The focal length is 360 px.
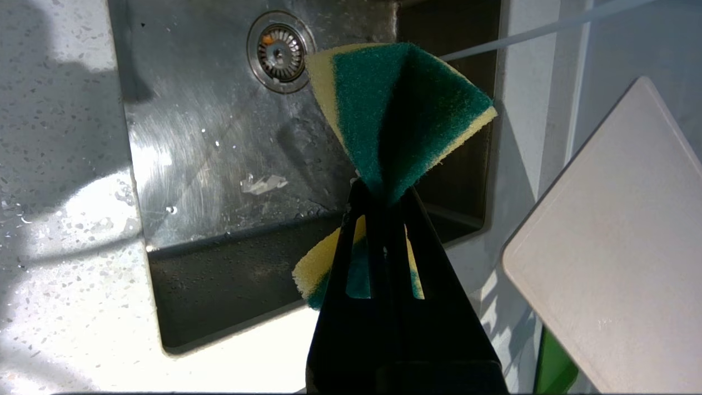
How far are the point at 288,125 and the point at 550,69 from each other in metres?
0.46

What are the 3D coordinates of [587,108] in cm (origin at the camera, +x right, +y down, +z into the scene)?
(40.0, -15.0, 61.7)

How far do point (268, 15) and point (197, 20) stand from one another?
0.342 ft

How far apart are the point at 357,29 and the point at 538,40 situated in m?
0.30

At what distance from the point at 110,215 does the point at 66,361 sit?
0.11 meters

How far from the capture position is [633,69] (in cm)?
56.3

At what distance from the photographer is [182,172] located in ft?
1.58

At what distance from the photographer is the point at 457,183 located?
62.8 cm

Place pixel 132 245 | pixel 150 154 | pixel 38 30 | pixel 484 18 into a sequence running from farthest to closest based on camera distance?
1. pixel 484 18
2. pixel 150 154
3. pixel 132 245
4. pixel 38 30

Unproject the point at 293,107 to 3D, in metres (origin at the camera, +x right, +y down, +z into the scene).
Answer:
(-0.091, -0.142, 0.576)

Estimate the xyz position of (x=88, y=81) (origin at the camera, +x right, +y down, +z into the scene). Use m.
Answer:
(-0.167, -0.074, 0.231)

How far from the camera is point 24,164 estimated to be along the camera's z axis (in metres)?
0.22

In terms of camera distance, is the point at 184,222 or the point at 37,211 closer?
the point at 37,211

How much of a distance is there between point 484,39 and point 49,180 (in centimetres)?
56.7

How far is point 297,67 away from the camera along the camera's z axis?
22.49 inches

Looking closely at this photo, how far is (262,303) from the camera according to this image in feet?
1.25

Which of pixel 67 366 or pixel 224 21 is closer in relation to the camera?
pixel 67 366

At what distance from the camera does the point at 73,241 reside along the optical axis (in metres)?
0.24

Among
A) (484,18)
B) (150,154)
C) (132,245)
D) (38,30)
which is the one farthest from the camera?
(484,18)

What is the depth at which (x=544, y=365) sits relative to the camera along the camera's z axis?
2.886ft

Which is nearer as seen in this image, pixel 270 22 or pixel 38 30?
pixel 38 30

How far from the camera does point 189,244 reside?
1.642 ft

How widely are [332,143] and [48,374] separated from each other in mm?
481
